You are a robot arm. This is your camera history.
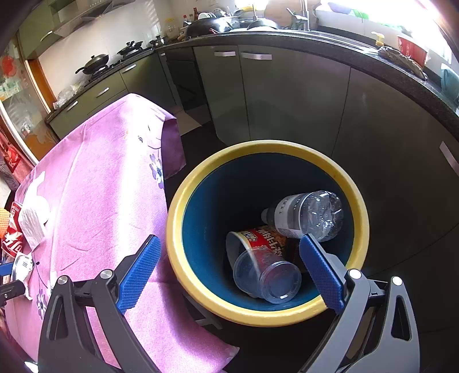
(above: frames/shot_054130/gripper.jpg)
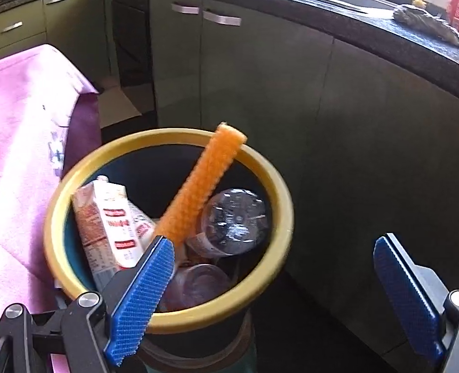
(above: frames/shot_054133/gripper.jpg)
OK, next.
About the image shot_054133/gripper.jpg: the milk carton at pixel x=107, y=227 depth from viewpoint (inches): 10.1
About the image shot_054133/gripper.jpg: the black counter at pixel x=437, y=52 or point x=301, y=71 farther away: point x=301, y=71
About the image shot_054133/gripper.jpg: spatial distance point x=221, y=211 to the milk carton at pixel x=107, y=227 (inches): 4.3
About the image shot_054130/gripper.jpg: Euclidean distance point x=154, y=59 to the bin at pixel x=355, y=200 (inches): 72.1
